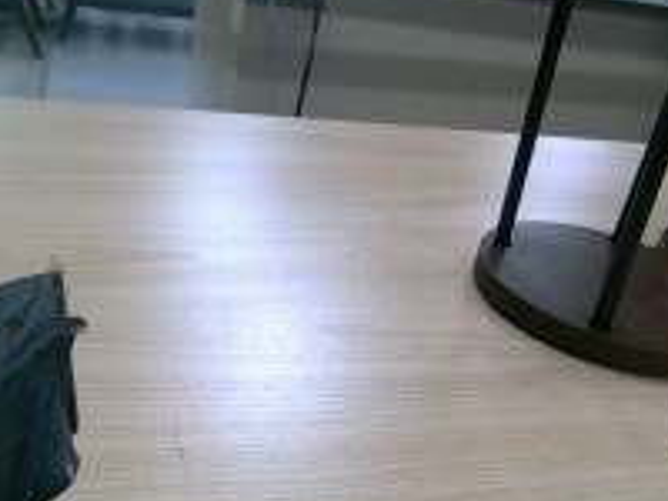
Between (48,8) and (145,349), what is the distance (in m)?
3.791

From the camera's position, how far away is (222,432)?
191 millimetres

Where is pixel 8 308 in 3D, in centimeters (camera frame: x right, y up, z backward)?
(-3.9, -0.7, -8.4)

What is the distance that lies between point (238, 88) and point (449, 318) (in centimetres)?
134.8

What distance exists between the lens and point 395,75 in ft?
5.344

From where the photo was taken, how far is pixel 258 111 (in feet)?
5.152

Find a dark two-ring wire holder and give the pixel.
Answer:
(599,258)

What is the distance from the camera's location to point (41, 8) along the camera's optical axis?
3.518 meters

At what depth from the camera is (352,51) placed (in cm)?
157.9

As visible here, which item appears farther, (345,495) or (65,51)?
(65,51)

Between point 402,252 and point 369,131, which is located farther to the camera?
point 369,131

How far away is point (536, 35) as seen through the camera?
167.7 cm

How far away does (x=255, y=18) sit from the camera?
1.488 meters

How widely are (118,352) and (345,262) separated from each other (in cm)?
11.1

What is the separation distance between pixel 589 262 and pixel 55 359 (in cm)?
26.6

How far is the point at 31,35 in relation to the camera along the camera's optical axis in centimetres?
301.1

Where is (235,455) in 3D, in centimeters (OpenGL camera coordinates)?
(-2.6, -5.3, -18.4)

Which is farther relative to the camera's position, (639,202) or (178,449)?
(639,202)
